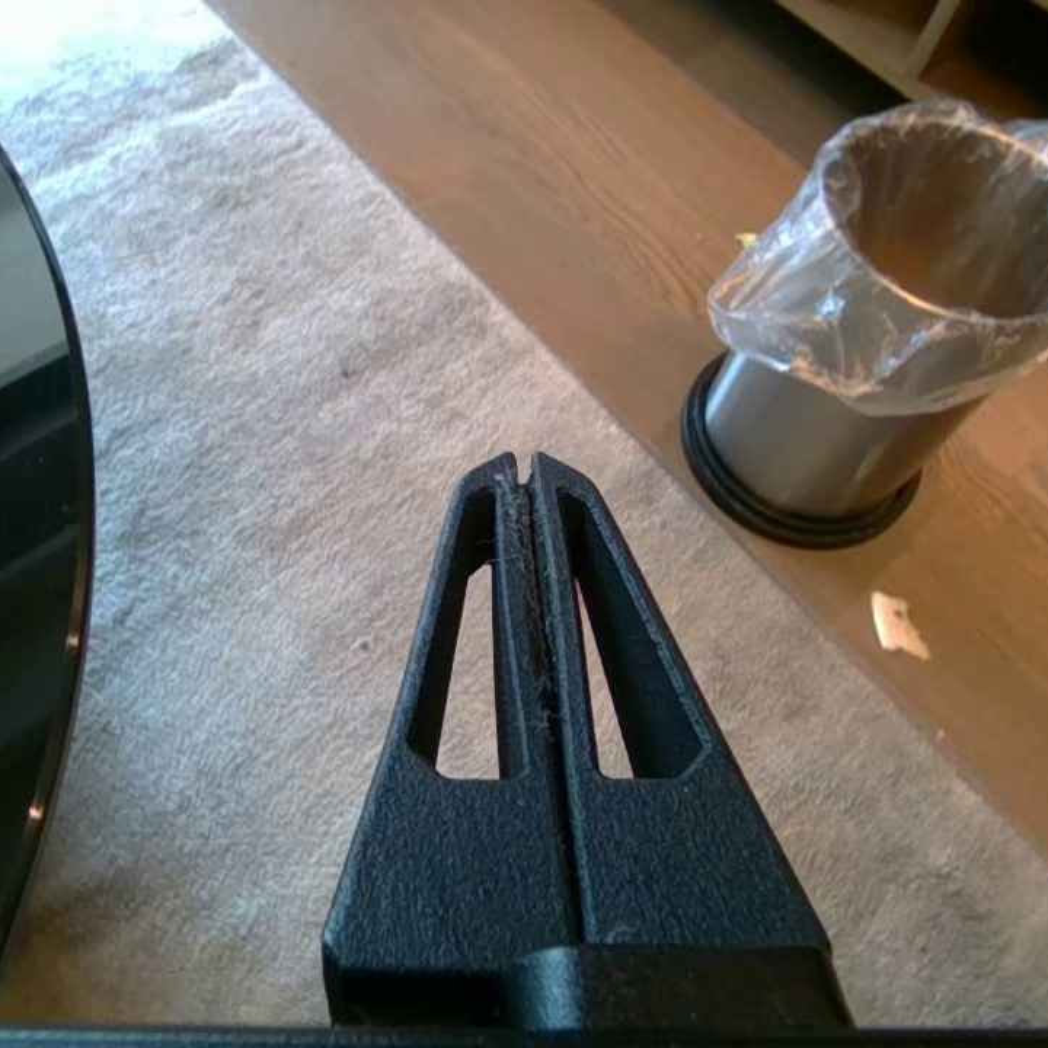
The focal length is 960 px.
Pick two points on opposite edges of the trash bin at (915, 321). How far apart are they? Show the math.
Physical span ≈ 17.7 cm
Edges: (790, 205), (989, 391)
Span in pixels = sqrt((989 - 790)^2 + (391 - 205)^2) = 272 px
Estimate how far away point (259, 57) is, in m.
1.126
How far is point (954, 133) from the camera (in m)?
0.680
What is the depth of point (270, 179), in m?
1.034
